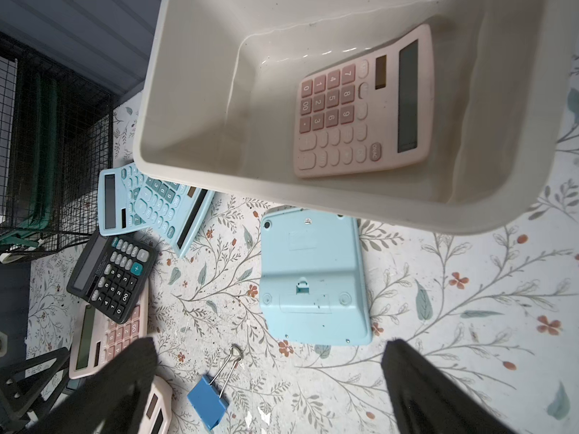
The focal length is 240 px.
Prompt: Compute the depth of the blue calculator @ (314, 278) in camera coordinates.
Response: 26.7 centimeters.

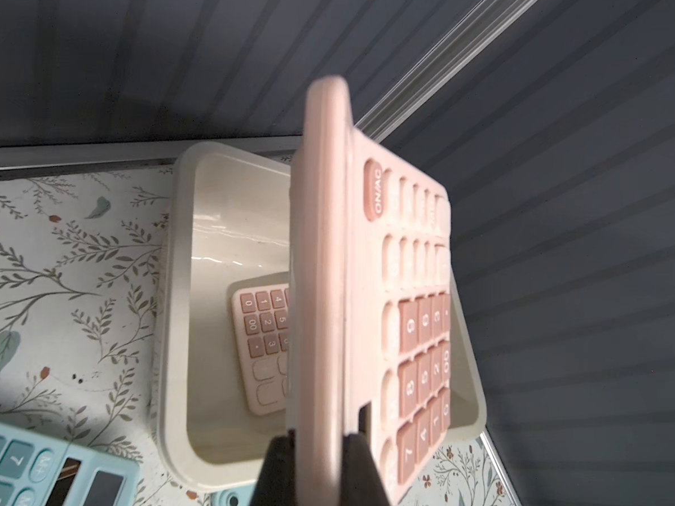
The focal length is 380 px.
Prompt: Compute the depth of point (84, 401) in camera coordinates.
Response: 28.9 centimeters.

